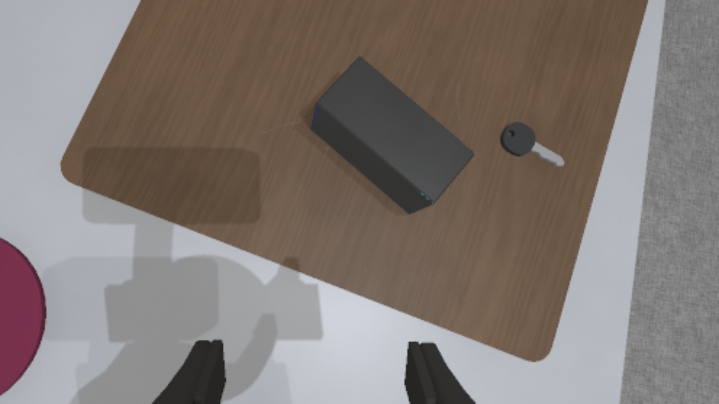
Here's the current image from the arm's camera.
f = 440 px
In gripper coordinates, the vertical delta from the gripper's pointing axis to the key is 0.8 cm up.
The side-to-side move that centers the gripper on the box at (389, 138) is 3.4 cm right.
Depth-wise, along the approach, the point at (7, 20) lies in front of the fingers by 18.8 cm.
In the gripper frame, the vertical correction needed to align with the box is 2.0 cm up.
The side offset from the fingertips to the key works out to 11.9 cm right.
Along where the gripper points, the separation between its tips and the key is 17.0 cm.
I need to move sideways to line up with the point at (7, 20), and the move is 17.3 cm left.
